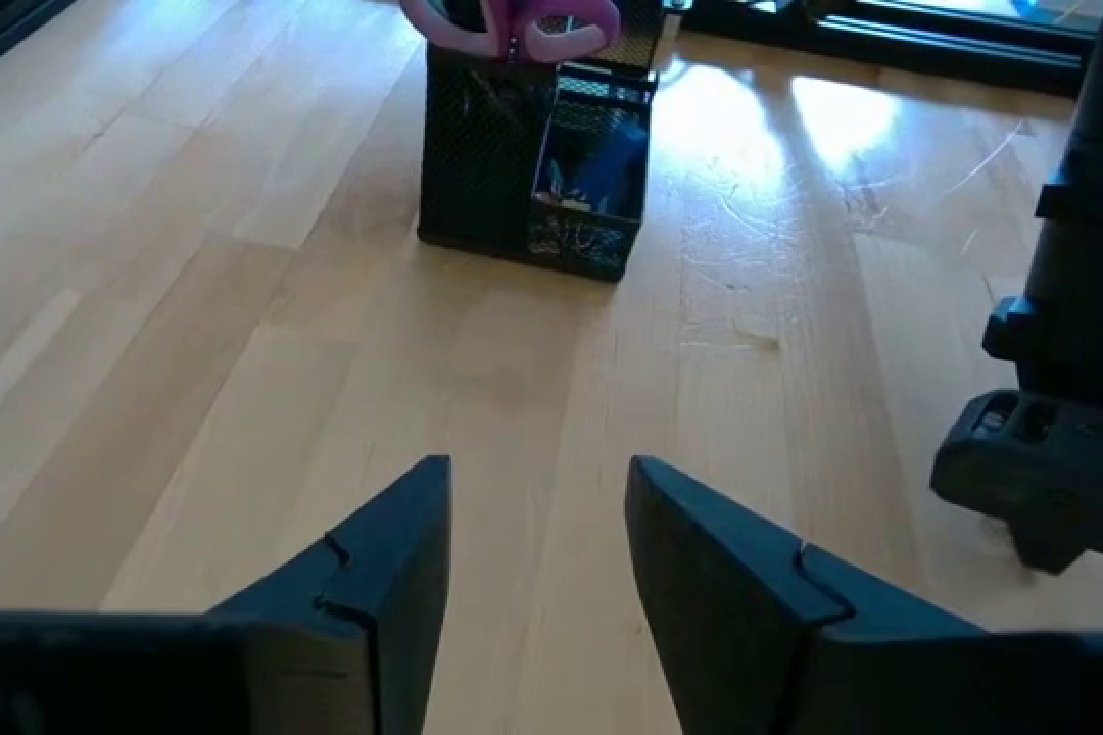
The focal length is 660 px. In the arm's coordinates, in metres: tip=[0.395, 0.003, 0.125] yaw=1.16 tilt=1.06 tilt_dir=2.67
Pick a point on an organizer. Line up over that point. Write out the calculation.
Organizer: at (534, 174)
Going straight down, the gripper lands at: (457, 702)
Offset right in the picture ≈ 0.026 m
Offset up in the picture ≈ 0.196 m
Picture right, in the arm's axes = (cos(yaw), sin(yaw)) = (cos(1.16), sin(1.16)) = (0.399, 0.917)
Picture up, in the arm's axes = (-sin(yaw), cos(yaw)) = (-0.917, 0.399)
Move = offset right · picture right + offset up · picture up = 0.026 · (0.399, 0.917) + 0.196 · (-0.917, 0.399) = (-0.169, 0.102) m
New position = tip + move = (0.395, 0.003) + (-0.169, 0.102) = (0.226, 0.105) m
Length of the move = √((-0.169)² + 0.102²) = 0.197 m
Lined up before moving (within 0.02 m)? 0.197 ≥ 0.02, so no
